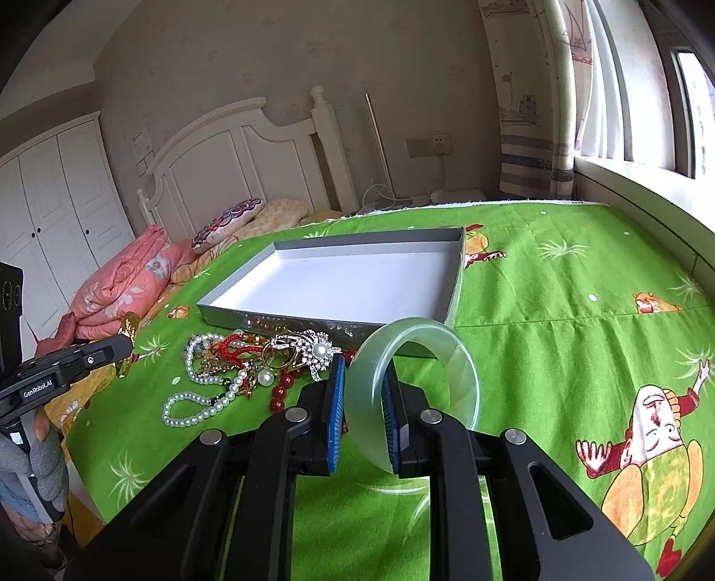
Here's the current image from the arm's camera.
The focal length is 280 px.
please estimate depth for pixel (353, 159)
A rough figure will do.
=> approx. 106 cm
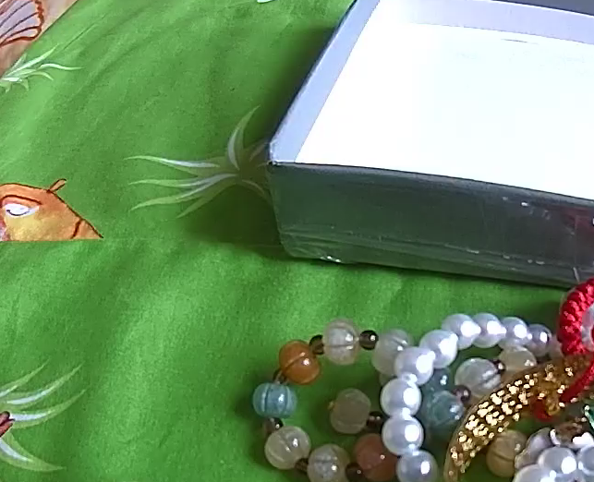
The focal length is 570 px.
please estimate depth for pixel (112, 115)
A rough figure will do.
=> approx. 24 cm
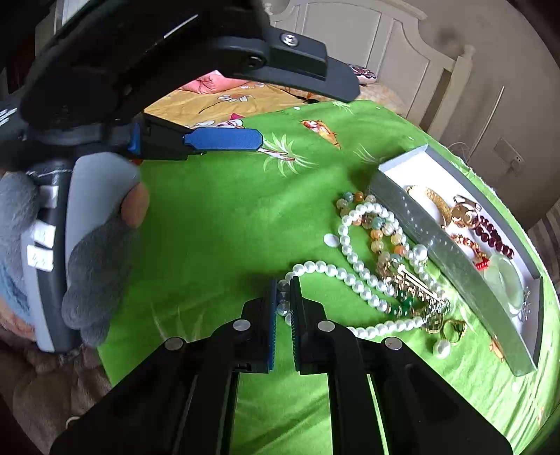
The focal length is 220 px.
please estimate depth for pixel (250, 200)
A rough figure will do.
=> approx. 17 cm
